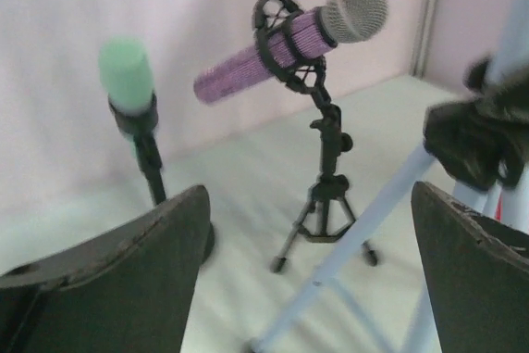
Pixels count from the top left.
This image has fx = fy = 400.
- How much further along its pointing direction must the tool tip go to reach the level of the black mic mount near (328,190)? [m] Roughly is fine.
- 0.16 metres
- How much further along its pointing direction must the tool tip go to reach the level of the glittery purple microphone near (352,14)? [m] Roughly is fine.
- 0.21 metres
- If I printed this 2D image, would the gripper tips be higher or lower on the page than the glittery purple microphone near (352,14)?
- Lower
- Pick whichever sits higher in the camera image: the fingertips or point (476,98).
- Point (476,98)
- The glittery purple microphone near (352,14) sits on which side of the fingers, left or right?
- Right
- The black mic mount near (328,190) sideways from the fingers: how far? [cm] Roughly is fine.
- Right: 2 centimetres
